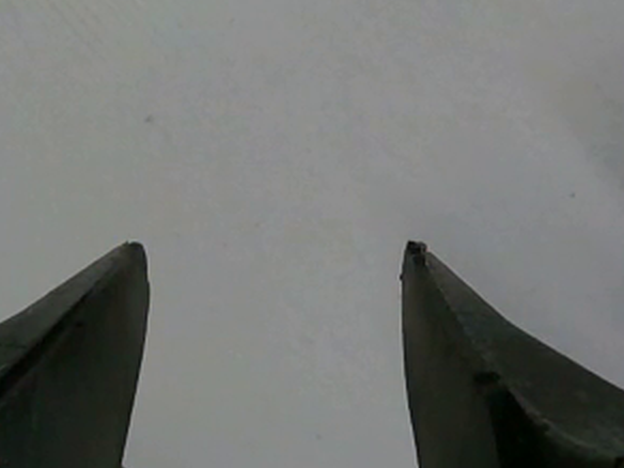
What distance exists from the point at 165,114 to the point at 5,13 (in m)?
0.07

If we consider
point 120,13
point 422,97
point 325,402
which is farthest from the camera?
point 325,402

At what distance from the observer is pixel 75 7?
28.8 centimetres

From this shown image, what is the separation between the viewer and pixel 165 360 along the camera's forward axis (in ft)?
1.13

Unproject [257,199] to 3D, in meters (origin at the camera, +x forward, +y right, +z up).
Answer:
(0.299, -0.019, 0.013)

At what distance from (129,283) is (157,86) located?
0.17 metres

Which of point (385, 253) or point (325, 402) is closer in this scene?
point (385, 253)

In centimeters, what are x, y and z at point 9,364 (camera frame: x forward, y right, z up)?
(9.2, -3.3, -1.4)

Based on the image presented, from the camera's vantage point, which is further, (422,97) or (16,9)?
(16,9)

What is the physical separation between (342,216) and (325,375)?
67 mm

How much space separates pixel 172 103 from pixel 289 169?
0.05m

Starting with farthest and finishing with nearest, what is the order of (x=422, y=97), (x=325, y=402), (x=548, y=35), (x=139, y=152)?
(x=325, y=402)
(x=139, y=152)
(x=422, y=97)
(x=548, y=35)

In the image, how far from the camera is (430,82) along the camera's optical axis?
0.26 m

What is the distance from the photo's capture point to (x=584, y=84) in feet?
0.81

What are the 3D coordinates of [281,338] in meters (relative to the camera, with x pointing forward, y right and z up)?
(0.322, -0.012, -0.039)

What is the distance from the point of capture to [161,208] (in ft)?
1.03

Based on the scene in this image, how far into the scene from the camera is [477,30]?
249mm

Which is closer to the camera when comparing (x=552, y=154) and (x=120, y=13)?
(x=552, y=154)

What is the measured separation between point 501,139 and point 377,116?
0.04 metres

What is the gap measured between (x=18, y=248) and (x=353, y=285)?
0.469 feet

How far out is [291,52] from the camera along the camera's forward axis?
0.888ft

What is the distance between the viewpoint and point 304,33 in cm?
26.7

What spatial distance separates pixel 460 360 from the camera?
9.5 centimetres
